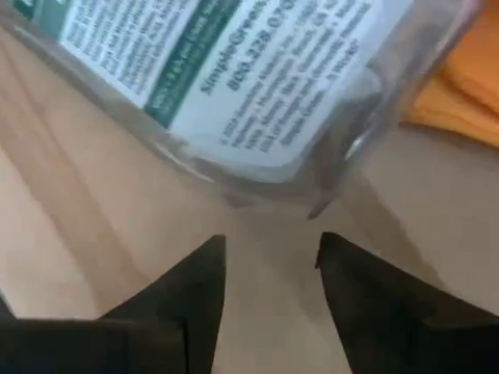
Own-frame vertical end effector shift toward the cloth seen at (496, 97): up
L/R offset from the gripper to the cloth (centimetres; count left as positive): -7
